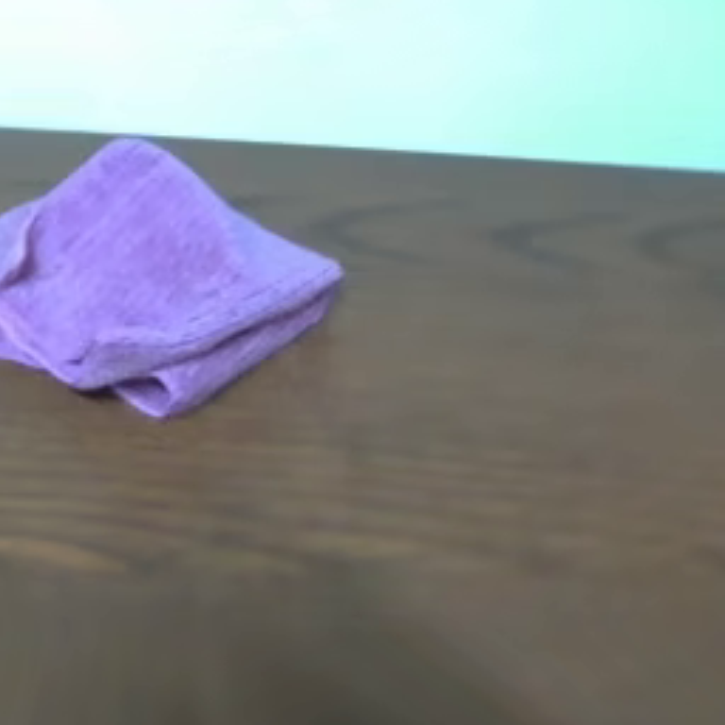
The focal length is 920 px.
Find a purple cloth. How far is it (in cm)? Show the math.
Position in the image: (120, 284)
Edge pixels: (8, 210), (247, 367)
Size in pixels = sqrt((247 - 8)^2 + (367 - 210)^2) = 286 px
True size ≈ 14.5 cm
Depth = focal length * true size / size in pixels = 920 * 14.5 / 286 = 46.6 cm
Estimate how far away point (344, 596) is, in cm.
36.3
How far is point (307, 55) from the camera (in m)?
0.610
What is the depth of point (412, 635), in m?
0.354
